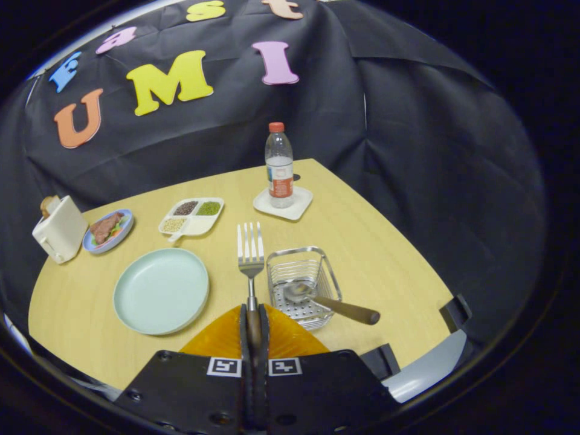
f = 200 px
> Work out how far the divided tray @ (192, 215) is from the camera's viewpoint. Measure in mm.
463 mm
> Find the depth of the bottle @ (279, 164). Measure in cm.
40.9 cm
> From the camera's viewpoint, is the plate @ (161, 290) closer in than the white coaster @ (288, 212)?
Yes
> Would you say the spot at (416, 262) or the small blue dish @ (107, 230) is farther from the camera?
The small blue dish @ (107, 230)
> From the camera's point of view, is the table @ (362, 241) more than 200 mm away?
Yes
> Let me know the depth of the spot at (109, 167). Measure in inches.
22.1 in
